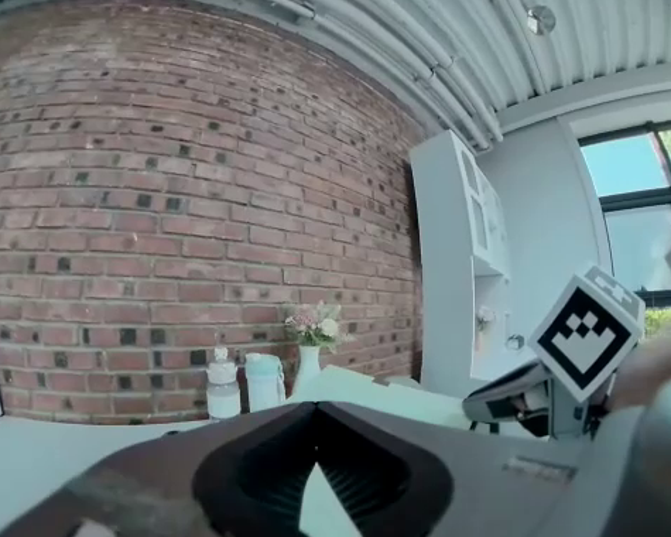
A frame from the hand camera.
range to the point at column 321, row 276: 72.5 centimetres
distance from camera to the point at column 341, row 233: 80.4 centimetres
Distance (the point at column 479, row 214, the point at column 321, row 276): 87.1 centimetres
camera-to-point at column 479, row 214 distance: 98.2 centimetres
